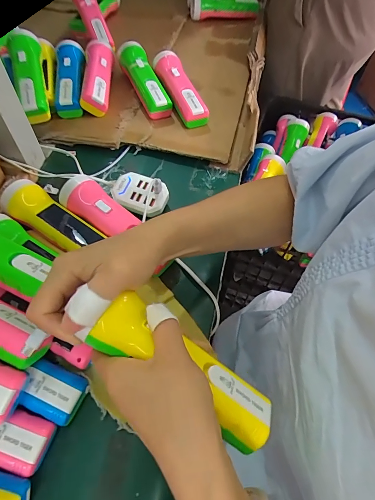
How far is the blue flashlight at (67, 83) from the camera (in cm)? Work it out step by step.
Edges: (70, 39), (68, 118)
Physical span ≈ 14.1 cm
Span in pixels = sqrt((70 - 68)^2 + (118 - 39)^2) = 79 px
Focal length ≈ 310 px
Distance = focal length * physical span / span in pixels = 310 * 14.1 / 79 = 55.3 cm
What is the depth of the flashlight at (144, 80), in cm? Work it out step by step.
Edges: (125, 42), (165, 118)
Physical span ≈ 15.4 cm
Span in pixels = sqrt((165 - 125)^2 + (118 - 42)^2) = 86 px
Distance = focal length * physical span / span in pixels = 310 * 15.4 / 86 = 55.5 cm
